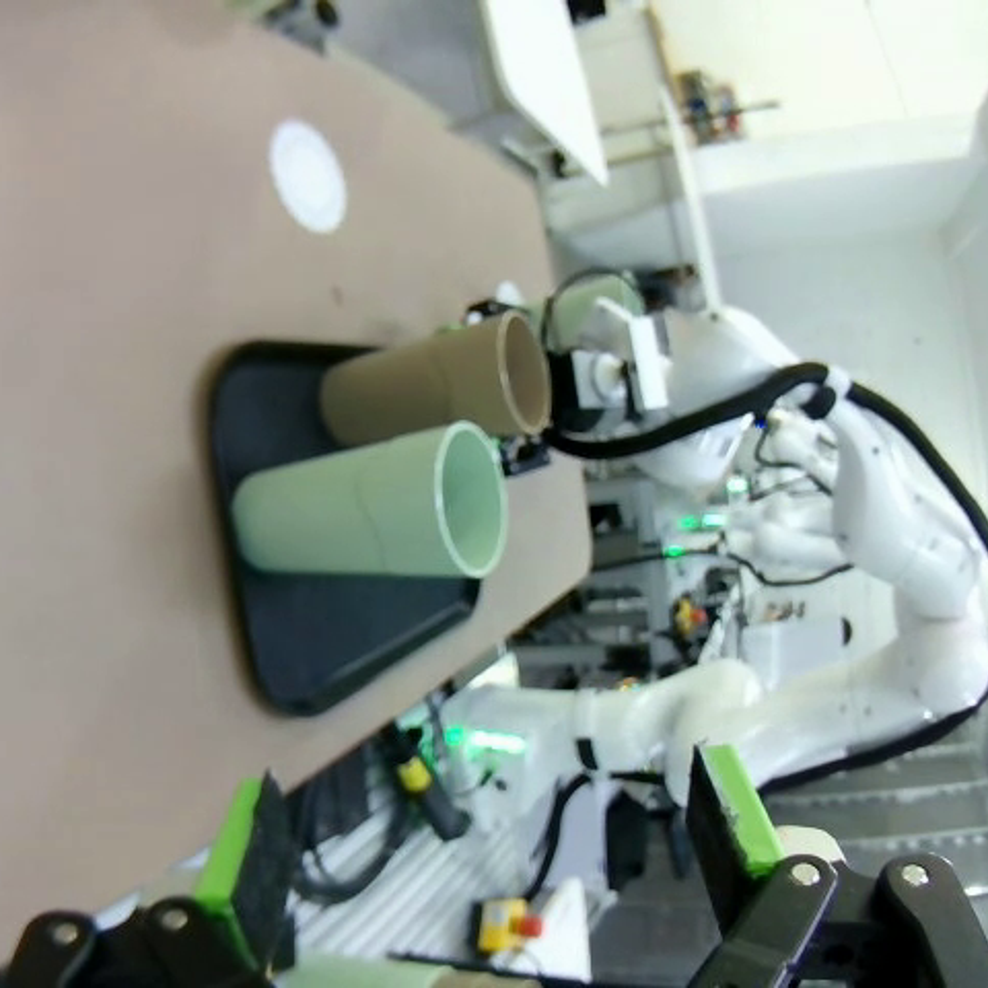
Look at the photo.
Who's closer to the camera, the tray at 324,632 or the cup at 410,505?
cup

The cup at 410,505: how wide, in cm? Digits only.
7.3

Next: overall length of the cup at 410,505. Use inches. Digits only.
6.8

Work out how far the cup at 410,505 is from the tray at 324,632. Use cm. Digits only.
19.6

